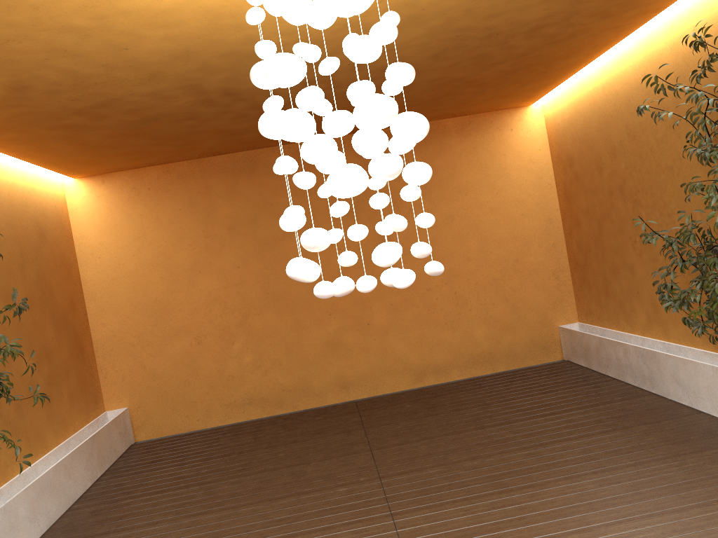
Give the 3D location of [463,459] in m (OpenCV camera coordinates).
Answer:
(0.77, 1.40, 4.57)

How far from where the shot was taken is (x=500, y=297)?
7.24m

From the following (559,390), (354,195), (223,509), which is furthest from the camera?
(559,390)

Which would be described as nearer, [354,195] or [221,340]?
[354,195]

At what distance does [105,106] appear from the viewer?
177 inches

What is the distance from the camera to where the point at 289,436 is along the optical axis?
6.01 metres

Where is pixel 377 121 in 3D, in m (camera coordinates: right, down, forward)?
(0.06, -0.48, 2.03)

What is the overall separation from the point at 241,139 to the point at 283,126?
14.8ft

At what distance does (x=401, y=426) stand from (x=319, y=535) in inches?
81.8

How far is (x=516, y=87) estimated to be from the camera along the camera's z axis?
621cm

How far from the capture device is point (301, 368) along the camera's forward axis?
7070mm

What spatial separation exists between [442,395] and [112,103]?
4232 mm

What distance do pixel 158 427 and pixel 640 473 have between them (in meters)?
5.10

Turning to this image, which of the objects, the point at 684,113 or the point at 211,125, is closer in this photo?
the point at 684,113

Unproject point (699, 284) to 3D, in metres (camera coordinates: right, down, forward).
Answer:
(2.32, 0.10, 4.23)

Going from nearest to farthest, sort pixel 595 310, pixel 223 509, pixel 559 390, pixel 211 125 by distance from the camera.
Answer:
pixel 223 509 < pixel 211 125 < pixel 559 390 < pixel 595 310

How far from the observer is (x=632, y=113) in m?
5.41

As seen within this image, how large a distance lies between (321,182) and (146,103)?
2750 millimetres

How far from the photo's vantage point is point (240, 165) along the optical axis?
700cm

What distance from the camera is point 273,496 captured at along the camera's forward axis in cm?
451

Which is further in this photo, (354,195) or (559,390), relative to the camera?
(559,390)

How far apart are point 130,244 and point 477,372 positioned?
13.8ft

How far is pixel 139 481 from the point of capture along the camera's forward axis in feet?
17.8
